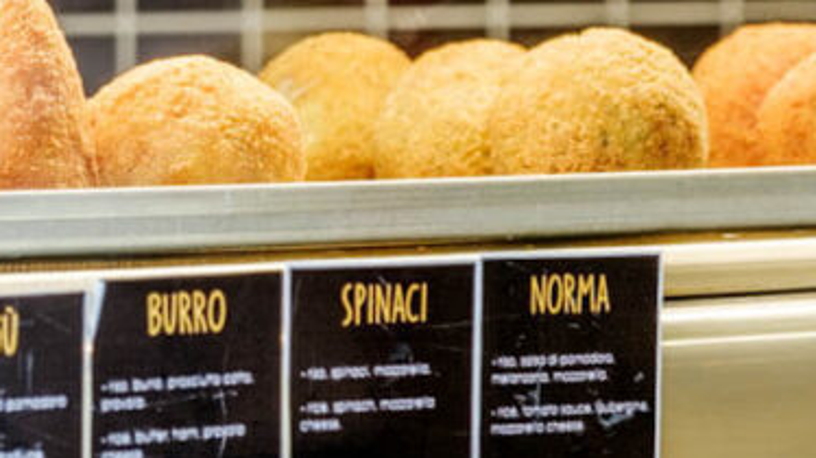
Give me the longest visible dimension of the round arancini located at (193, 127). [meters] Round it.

0.1 metres

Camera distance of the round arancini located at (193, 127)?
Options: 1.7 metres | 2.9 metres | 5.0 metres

1.7 metres

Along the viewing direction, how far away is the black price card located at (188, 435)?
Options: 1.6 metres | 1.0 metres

1.6 metres

